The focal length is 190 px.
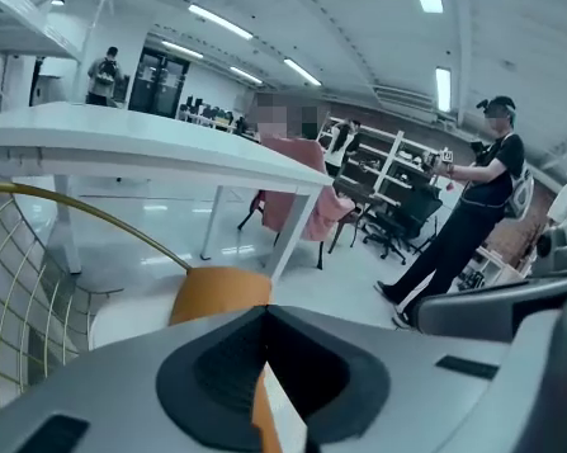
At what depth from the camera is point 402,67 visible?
2.508 m

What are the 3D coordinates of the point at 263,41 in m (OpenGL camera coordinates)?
(-0.334, 4.023, -3.130)

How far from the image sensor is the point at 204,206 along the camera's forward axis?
5.800ft

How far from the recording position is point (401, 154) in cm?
366.7

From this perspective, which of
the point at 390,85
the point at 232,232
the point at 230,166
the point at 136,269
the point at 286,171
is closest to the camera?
the point at 230,166

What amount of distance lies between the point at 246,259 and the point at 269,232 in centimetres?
53.3

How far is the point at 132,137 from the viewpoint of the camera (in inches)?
7.60

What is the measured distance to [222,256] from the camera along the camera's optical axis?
1.263 meters

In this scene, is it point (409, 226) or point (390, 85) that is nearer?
point (409, 226)

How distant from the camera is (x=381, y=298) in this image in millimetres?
1587

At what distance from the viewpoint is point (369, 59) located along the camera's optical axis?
2696mm

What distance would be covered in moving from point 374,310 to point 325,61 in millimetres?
4614

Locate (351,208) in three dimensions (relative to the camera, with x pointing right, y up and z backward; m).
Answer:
(0.498, 0.125, -1.369)

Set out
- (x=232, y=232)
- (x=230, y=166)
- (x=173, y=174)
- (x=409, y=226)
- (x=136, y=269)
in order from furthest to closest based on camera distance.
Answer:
(x=409, y=226) > (x=232, y=232) > (x=136, y=269) > (x=230, y=166) > (x=173, y=174)

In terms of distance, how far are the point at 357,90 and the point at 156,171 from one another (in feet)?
17.975

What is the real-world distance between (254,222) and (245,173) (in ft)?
4.939

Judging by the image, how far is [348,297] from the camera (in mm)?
1423

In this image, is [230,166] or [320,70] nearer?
[230,166]

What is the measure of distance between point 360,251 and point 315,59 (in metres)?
4.085

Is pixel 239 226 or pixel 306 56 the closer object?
pixel 239 226

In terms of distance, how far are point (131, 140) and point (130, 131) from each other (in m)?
0.054

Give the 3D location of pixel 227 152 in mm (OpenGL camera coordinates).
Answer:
(-100, 134, -324)

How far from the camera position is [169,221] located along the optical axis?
1.324m
